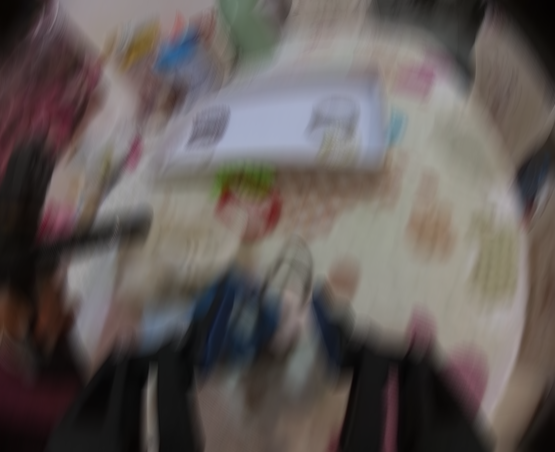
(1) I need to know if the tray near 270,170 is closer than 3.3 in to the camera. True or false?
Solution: False.
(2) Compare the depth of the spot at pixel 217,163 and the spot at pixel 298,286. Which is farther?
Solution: The spot at pixel 217,163.
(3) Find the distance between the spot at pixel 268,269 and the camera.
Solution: Approximately 7.0 in.
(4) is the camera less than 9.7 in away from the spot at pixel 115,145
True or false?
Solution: False.
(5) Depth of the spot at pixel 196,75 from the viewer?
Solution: Approximately 14.6 in.
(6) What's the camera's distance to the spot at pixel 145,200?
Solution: Approximately 11.8 in.
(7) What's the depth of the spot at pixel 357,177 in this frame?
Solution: Approximately 6.8 in.
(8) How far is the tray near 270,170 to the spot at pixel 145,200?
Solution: Approximately 8.7 in.
